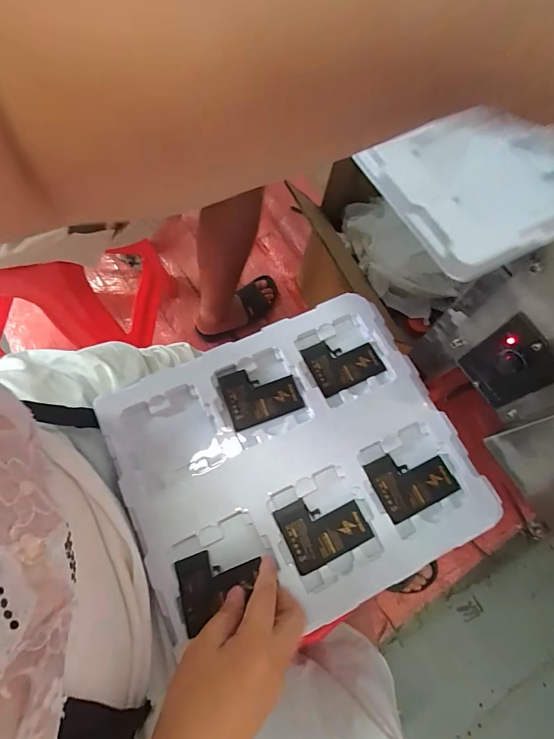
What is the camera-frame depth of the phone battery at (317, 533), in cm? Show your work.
Opposite edges: (287, 546), (360, 510)
Physical size across the view: about 7.7 cm
Size in pixels = sqrt((360 - 287)^2 + (546 - 510)^2) = 81 px
Focal length: about 380 px
Depth = focal length * physical size / size in pixels = 380 * 7.7 / 81 = 36.1 cm
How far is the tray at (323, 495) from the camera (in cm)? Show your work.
Opposite edges: (145, 565), (457, 432)
Physical size across the view: about 33.4 cm
Size in pixels = sqrt((457 - 145)^2 + (565 - 432)^2) = 339 px
Depth = focal length * physical size / size in pixels = 380 * 33.4 / 339 = 37.4 cm
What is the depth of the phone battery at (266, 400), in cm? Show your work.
Opposite edges: (224, 405), (294, 380)
Physical size across the view: about 7.8 cm
Size in pixels = sqrt((294 - 224)^2 + (405 - 380)^2) = 74 px
Depth = focal length * physical size / size in pixels = 380 * 7.8 / 74 = 40.1 cm
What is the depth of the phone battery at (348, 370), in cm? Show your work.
Opposite edges: (312, 376), (372, 347)
Physical size across the view: about 7.4 cm
Size in pixels = sqrt((372 - 312)^2 + (376 - 347)^2) = 67 px
Depth = focal length * physical size / size in pixels = 380 * 7.4 / 67 = 42.0 cm
